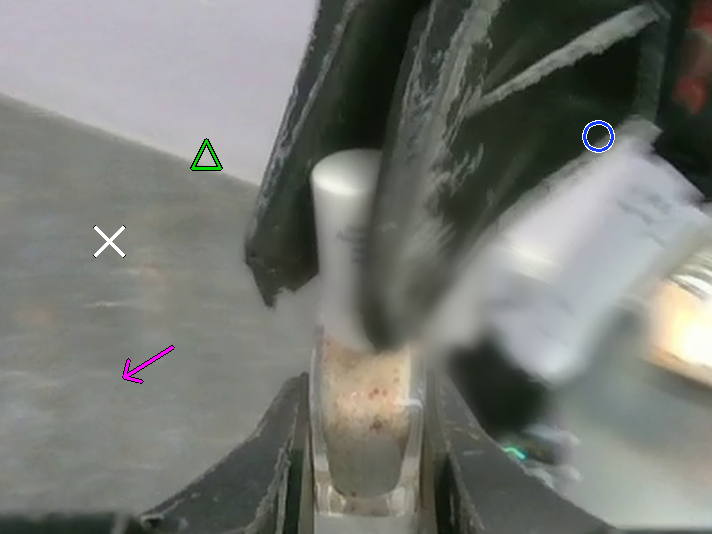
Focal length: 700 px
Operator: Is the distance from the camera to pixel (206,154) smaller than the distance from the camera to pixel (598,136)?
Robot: No.
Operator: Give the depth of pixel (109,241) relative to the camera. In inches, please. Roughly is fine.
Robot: 28
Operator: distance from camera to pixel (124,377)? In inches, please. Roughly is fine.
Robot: 24
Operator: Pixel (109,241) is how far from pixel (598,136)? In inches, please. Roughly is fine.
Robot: 25
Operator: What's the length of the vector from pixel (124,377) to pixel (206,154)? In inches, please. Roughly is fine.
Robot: 13
